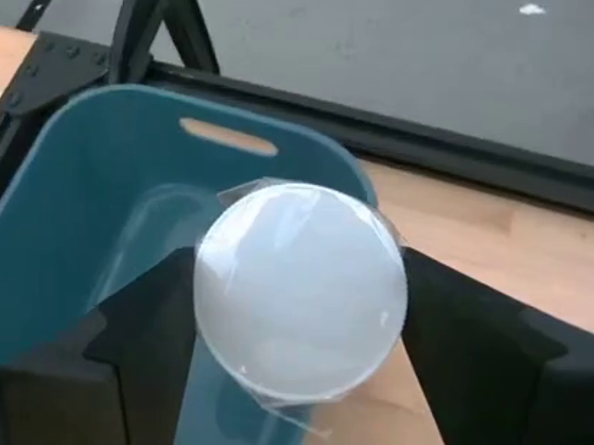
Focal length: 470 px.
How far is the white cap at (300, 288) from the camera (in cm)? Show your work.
True size ≈ 4.8 cm
Opposite edges: (300, 182), (300, 403)
Size in pixels = 403 − 182 = 221 px
Distance from the camera = focal length × true size ÷ size in pixels = 470 × 4.8 ÷ 221 = 10.2 cm
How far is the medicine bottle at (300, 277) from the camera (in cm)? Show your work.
True size ≈ 4.8 cm
Opposite edges: (300, 182), (300, 403)
Size in pixels = 403 − 182 = 221 px
Distance from the camera = focal length × true size ÷ size in pixels = 470 × 4.8 ÷ 221 = 10.2 cm
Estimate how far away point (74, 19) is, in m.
1.46
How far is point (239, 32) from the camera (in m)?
1.33
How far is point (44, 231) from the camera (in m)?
0.21
